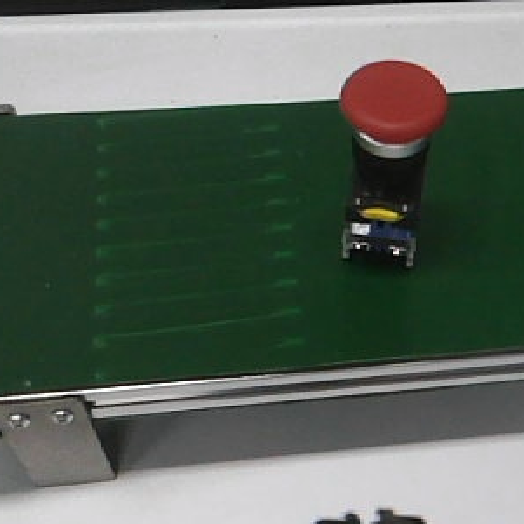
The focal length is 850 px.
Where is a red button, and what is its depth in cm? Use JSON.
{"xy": [394, 100], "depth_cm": 29.4}
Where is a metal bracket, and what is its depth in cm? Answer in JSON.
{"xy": [49, 434], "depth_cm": 33.1}
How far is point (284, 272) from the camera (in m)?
0.348
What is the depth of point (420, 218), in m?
0.366
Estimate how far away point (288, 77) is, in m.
0.512
